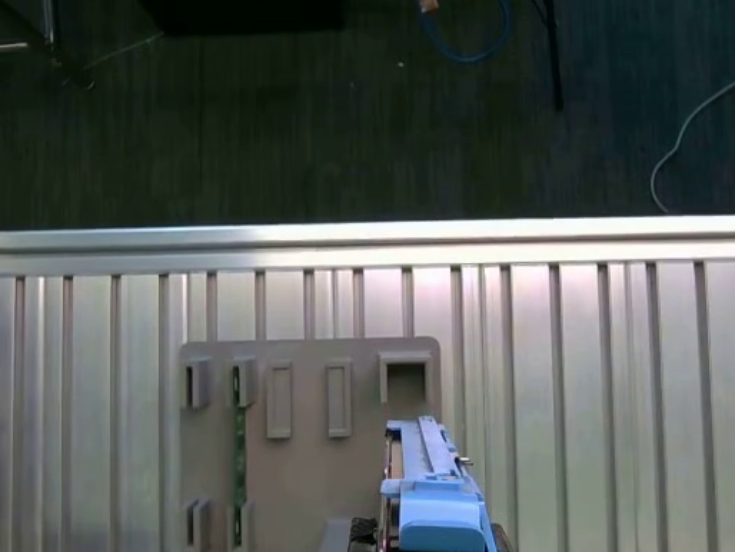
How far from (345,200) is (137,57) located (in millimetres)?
587

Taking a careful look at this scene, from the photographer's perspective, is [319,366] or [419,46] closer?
[319,366]

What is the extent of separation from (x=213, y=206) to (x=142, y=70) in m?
0.362

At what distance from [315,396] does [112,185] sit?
107.2 centimetres

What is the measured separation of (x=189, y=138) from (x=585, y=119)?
90.4 cm

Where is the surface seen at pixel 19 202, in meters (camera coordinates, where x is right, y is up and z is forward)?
(-0.793, 0.167, 1.325)

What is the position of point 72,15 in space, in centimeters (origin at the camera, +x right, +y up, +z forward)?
(-68.5, 60.5, 136.5)

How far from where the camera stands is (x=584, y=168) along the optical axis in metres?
1.271

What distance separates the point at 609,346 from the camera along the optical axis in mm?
444

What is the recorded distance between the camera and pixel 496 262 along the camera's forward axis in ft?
1.493

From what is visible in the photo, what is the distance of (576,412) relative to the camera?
44.0 centimetres

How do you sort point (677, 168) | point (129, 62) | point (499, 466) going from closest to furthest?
point (499, 466)
point (677, 168)
point (129, 62)

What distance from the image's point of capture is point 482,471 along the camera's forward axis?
43.8cm

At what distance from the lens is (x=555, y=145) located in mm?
1280

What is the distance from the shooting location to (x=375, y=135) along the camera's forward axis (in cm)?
129.9

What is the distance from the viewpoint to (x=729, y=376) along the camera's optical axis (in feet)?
1.432

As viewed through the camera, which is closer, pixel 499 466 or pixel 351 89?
pixel 499 466
